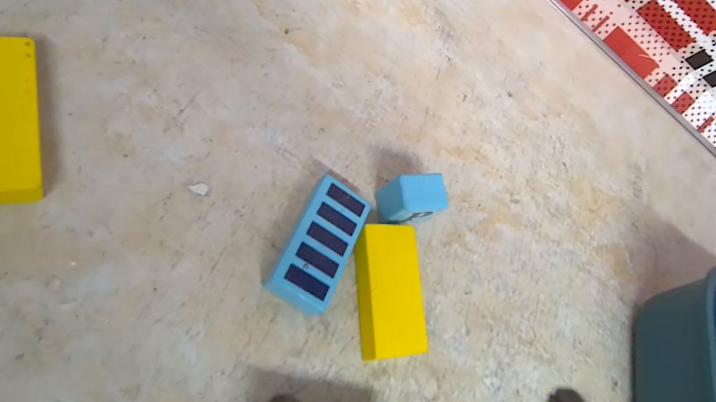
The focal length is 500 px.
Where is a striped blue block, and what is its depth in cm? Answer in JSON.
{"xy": [318, 253], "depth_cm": 23.4}
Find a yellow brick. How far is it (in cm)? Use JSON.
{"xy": [387, 249], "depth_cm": 25.4}
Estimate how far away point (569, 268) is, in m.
0.346
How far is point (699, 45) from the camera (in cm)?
52.2
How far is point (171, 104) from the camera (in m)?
0.236
